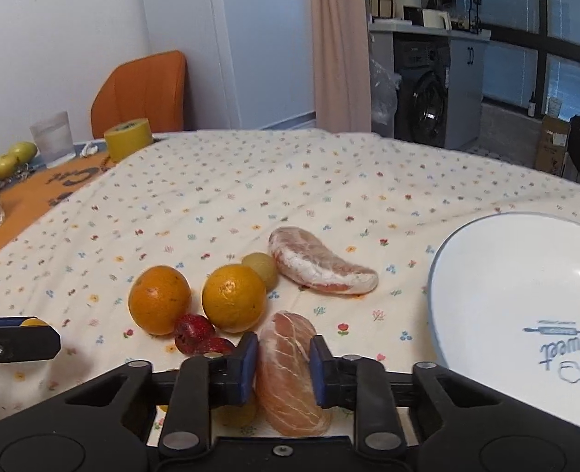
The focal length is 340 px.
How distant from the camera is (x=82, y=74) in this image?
103.5cm

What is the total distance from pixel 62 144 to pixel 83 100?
2.311ft

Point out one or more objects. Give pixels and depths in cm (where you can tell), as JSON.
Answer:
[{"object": "orange chair", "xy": [144, 93], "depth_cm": 104.6}, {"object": "small yellow-green fruit", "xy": [260, 265]}, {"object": "peeled pomelo segment", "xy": [289, 370], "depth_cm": 12.3}, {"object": "white plate", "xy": [504, 287], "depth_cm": 19.5}]

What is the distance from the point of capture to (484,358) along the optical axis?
0.159 meters

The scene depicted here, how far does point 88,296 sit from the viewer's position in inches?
9.17

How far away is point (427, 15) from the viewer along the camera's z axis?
1.487 m

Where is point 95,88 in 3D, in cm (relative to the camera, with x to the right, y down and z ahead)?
(-74.6, -58.4, 109.7)

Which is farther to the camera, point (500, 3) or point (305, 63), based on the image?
point (500, 3)

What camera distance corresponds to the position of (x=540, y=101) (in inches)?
73.44

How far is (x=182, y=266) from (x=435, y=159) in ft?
1.043

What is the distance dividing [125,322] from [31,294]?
0.122 meters

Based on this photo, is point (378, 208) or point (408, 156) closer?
point (378, 208)

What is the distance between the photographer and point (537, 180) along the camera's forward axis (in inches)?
13.58

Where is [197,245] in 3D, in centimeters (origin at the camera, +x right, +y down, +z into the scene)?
(-7.7, 0.8, 28.0)

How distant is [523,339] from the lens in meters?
0.165

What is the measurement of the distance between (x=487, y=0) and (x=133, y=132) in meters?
2.712

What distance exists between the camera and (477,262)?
0.648ft

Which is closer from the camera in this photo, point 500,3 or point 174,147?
point 174,147
